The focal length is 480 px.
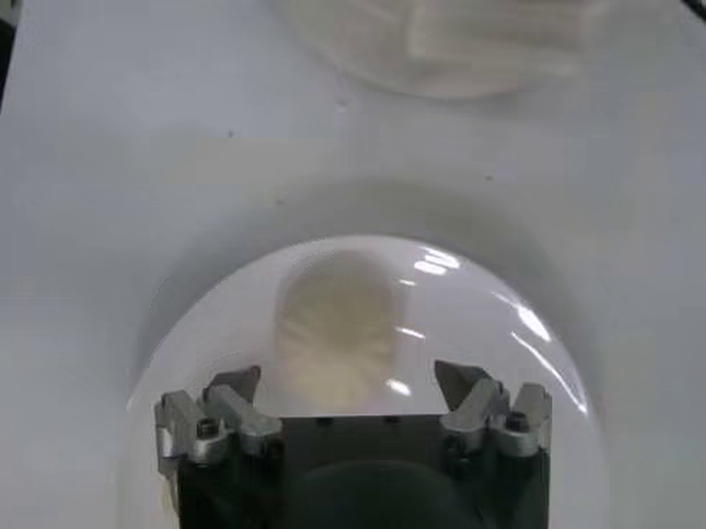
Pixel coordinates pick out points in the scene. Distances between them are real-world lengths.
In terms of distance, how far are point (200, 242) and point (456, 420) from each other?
22.9 cm

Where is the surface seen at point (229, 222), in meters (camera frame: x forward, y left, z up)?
(0.330, 0.087, 0.030)

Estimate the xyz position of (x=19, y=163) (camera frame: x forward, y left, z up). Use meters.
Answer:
(0.318, 0.231, 0.070)

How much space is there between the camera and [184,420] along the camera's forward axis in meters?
0.151

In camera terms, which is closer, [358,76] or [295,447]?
[295,447]

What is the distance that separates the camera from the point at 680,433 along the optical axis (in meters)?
0.346

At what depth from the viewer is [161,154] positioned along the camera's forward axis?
32.9 cm

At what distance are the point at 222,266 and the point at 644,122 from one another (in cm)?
33.6

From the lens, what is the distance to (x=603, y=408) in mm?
342

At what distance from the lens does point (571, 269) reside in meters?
0.351

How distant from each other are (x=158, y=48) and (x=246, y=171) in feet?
0.362

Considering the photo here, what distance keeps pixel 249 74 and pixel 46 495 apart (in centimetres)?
31.8

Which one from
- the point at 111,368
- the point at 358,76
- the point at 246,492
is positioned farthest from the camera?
the point at 358,76

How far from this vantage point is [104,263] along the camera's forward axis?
0.318m

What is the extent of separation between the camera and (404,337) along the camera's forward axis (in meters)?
0.326

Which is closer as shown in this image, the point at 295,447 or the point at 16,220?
the point at 295,447

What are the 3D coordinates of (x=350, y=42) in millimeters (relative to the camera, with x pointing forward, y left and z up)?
(346, 2, 161)

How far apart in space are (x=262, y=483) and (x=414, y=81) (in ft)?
0.989

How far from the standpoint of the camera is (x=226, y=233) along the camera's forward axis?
0.329m

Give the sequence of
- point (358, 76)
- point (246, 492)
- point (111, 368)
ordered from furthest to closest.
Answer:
point (358, 76) > point (111, 368) > point (246, 492)

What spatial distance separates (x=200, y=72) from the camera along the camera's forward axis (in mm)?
338

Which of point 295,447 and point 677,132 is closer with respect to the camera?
point 295,447

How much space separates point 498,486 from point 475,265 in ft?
0.648
